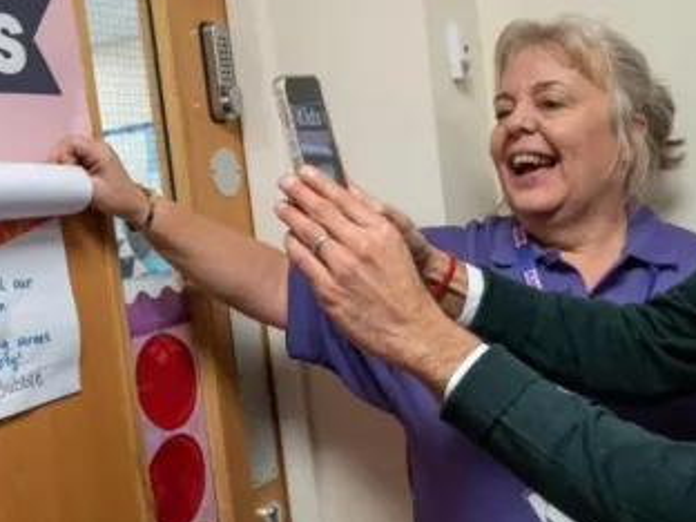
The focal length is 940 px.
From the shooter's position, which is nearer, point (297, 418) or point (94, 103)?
point (94, 103)

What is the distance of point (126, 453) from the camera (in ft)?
3.64

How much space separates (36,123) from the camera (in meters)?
1.01

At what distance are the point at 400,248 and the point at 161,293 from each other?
40 centimetres

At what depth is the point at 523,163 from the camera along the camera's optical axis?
130 cm

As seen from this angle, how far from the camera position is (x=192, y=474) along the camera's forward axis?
4.08 ft

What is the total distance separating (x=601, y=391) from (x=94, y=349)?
0.59 metres

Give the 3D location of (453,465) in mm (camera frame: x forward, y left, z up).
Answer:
(1187, -133, -259)

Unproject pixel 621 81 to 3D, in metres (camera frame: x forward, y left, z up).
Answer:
(1.33, -0.38, 0.25)

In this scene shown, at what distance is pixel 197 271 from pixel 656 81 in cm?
75

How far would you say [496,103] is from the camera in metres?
1.36

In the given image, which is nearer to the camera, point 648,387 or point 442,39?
point 648,387

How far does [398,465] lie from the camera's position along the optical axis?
1.44m

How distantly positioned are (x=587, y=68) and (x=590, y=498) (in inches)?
29.0

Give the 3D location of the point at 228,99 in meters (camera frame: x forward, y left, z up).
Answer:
(1.36, 0.17, 0.23)

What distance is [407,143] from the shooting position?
4.57ft

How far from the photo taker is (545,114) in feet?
4.23

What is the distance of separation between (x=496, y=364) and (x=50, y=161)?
54cm

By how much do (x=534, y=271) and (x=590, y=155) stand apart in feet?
0.57

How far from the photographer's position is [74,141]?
3.41 ft

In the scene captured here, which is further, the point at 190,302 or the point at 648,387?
the point at 190,302
